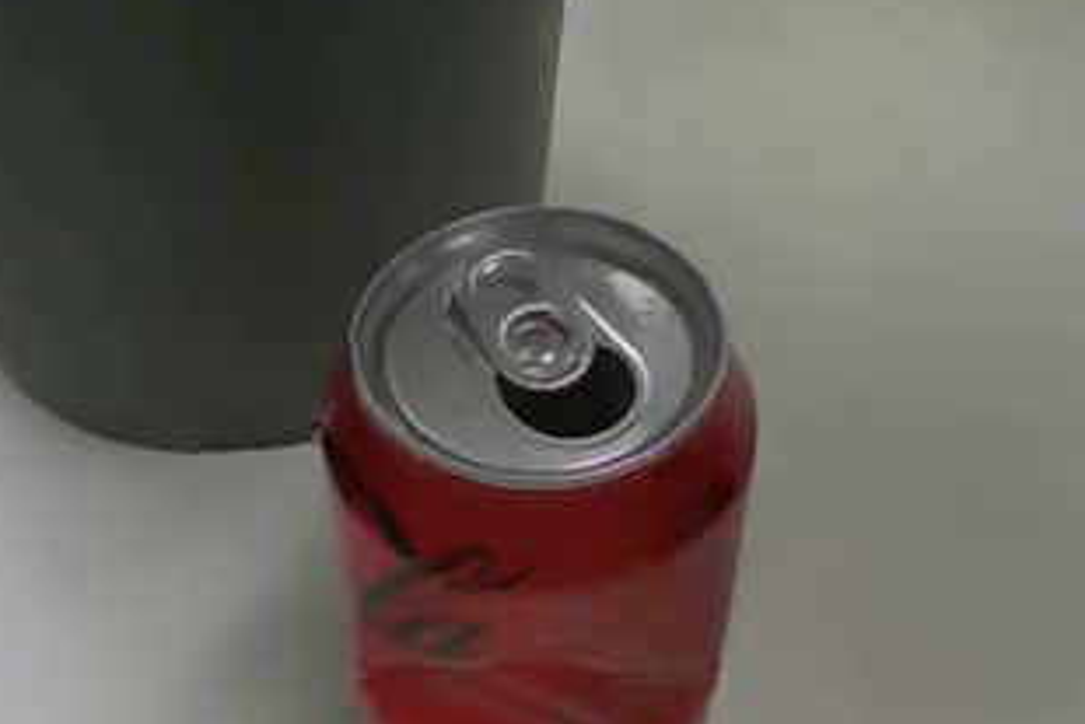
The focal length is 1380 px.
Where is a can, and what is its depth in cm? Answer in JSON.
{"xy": [540, 480], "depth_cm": 18.3}
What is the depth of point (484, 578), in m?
0.190
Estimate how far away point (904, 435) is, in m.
0.352
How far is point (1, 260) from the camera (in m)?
0.297
